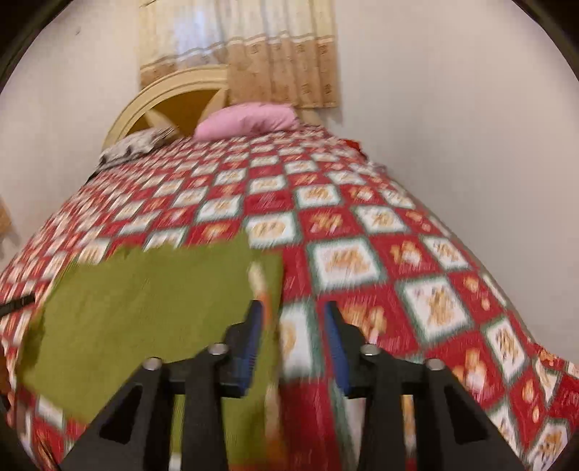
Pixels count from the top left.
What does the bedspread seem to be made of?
woven fabric
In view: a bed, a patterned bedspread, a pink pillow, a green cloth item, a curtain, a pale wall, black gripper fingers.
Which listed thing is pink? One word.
pillow
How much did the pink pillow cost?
I can't tell the pillow's price from the photo.
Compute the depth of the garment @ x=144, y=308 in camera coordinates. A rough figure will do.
21 centimetres.
